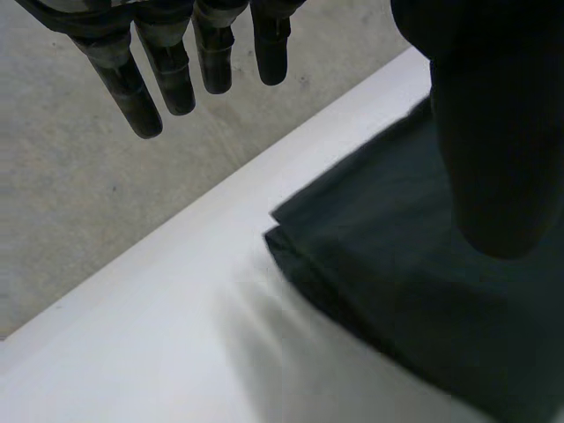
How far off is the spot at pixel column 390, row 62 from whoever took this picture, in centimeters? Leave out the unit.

79.4

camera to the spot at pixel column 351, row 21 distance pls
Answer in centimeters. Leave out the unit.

73.3

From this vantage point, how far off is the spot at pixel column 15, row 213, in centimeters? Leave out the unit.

54.4

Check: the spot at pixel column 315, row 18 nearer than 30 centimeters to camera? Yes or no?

no

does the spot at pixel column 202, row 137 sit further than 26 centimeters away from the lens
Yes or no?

yes

